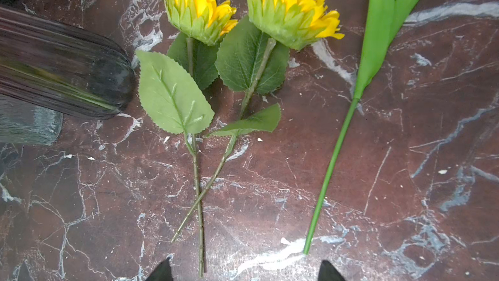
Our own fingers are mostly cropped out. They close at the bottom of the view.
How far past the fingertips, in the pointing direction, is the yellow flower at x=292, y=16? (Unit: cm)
Still 12.8cm.
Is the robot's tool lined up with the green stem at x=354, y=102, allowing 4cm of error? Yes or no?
no
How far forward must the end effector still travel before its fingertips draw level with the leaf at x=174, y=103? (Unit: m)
0.160m from the fingertips.
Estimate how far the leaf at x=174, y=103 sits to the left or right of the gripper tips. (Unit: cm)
7.4cm left.
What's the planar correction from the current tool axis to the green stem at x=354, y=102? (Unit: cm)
It's 9.9cm right and 3.5cm up in the gripper's frame.
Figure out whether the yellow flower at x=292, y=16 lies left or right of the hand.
Right, I think.
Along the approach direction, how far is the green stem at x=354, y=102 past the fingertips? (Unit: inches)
5.2in or so.
